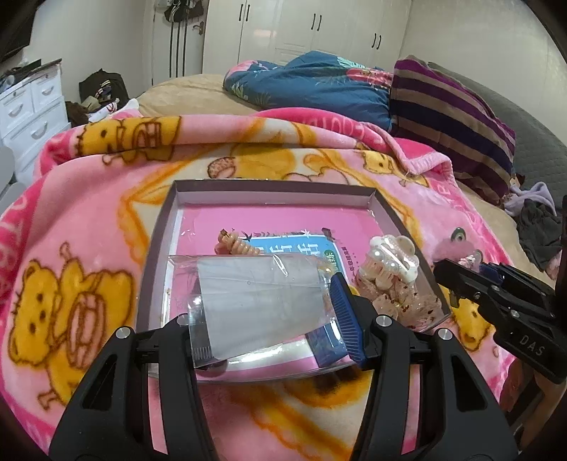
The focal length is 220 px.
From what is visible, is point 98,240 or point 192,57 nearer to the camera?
point 98,240

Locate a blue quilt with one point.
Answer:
(319, 84)

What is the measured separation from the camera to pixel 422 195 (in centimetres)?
40.6

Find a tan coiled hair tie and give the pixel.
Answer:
[237,244]

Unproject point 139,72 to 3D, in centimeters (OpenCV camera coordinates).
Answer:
(-196.7, -209.2, 192.6)

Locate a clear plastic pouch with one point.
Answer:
[258, 301]

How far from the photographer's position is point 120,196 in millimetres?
261

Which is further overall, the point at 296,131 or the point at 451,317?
the point at 296,131

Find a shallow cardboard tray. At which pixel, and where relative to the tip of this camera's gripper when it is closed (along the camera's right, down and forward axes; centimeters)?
[276, 186], offset (-0.9, -8.9, 16.5)

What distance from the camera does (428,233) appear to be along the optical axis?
0.33 m

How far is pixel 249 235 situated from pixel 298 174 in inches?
6.64

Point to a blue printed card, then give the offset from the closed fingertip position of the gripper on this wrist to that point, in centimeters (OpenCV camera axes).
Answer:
(293, 244), offset (1.3, -1.3, 12.8)

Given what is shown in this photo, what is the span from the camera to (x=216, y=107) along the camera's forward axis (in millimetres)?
640

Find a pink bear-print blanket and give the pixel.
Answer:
(88, 220)

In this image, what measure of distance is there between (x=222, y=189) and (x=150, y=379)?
23.8 centimetres

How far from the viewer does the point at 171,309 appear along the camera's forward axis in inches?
6.95

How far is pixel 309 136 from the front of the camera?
42.8cm

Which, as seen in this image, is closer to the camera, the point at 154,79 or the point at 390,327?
the point at 390,327

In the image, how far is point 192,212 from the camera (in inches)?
10.68

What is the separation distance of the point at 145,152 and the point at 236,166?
182mm

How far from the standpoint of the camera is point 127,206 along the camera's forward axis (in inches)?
9.89

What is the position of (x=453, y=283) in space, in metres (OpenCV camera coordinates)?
(0.116, 0.039, 0.112)

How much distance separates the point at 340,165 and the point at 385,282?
0.939 feet
